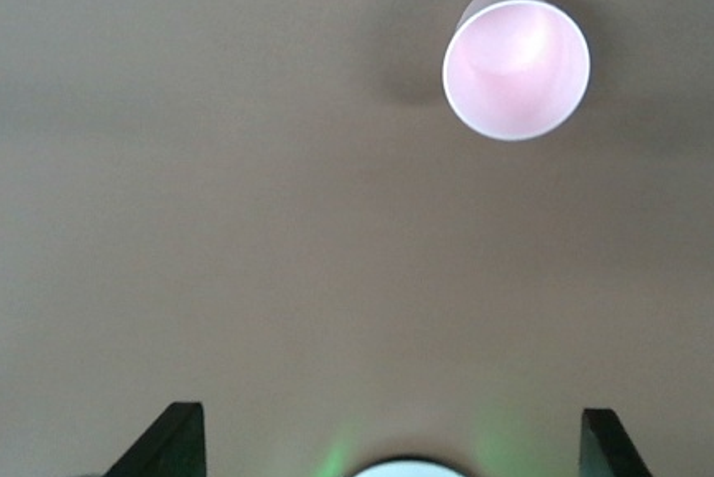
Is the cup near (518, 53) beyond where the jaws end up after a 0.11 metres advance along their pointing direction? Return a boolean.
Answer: True
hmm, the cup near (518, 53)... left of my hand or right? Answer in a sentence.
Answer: To reach the cup near (518, 53), the hand has to go right.
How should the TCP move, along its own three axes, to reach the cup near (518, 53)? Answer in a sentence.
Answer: The hand-frame displacement from the fingertips to the cup near (518, 53) is 0.063 metres right, 0.134 metres up and 0.249 metres forward.
